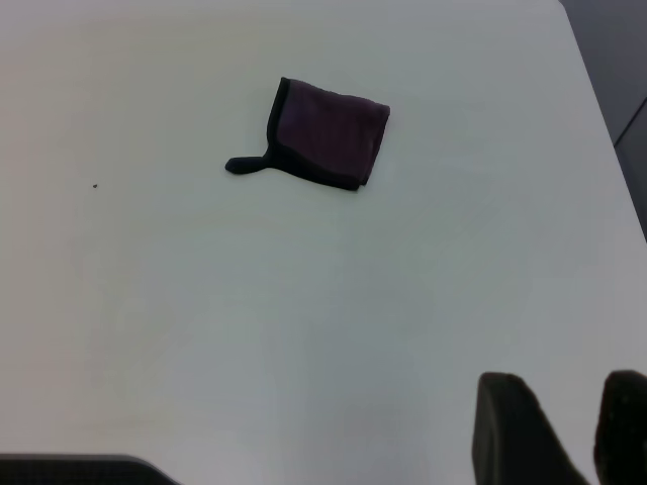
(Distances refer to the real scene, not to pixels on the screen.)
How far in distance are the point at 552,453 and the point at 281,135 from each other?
53.6cm

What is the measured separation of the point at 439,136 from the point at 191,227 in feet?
0.893

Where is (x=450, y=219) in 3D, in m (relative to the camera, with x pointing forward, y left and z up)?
(0.590, -0.127, 0.027)

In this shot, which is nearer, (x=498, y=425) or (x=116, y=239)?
(x=498, y=425)

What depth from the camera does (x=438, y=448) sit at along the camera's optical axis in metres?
0.479

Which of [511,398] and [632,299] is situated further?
[632,299]

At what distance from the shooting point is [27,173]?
0.584 meters

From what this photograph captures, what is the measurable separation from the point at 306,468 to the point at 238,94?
386 mm

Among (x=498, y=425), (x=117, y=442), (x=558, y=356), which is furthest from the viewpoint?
(x=558, y=356)

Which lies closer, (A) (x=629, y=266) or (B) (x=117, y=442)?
(B) (x=117, y=442)

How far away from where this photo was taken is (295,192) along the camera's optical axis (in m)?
0.593

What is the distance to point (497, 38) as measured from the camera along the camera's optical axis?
0.724 meters

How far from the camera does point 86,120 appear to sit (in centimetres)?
62.0

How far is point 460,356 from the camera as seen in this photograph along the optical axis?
519 millimetres

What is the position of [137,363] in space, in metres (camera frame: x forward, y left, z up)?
(0.498, 0.145, -0.093)

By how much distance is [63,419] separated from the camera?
18.58 inches

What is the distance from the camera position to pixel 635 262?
57.8 cm

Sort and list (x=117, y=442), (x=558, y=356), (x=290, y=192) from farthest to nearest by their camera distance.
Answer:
1. (x=290, y=192)
2. (x=558, y=356)
3. (x=117, y=442)

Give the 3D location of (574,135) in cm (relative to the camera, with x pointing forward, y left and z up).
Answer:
(65.4, -27.1, 11.8)

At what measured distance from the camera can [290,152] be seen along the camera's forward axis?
60.5 cm

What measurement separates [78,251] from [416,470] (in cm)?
33.9

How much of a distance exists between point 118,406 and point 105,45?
1.321 feet

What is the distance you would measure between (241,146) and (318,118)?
83 mm
